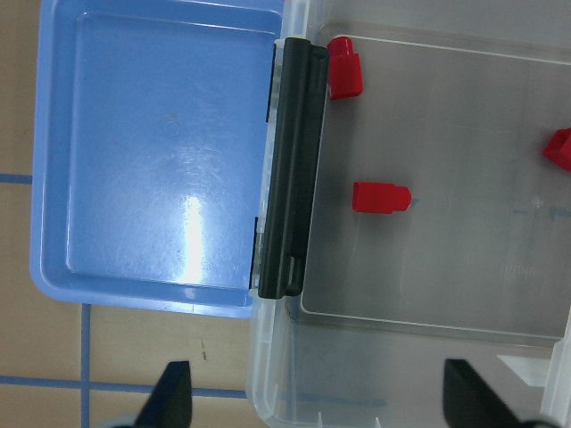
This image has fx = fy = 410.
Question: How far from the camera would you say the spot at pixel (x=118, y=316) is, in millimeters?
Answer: Maybe 472 millimeters.

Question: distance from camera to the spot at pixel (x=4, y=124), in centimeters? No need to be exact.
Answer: About 45 centimeters.

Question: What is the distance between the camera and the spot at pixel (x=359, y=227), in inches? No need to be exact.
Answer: Roughly 18 inches from the viewpoint.

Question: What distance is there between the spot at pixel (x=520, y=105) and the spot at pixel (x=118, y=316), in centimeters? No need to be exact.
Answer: Just about 51 centimeters.

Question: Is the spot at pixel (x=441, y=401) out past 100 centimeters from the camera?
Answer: No

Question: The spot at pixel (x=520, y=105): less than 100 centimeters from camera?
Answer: Yes

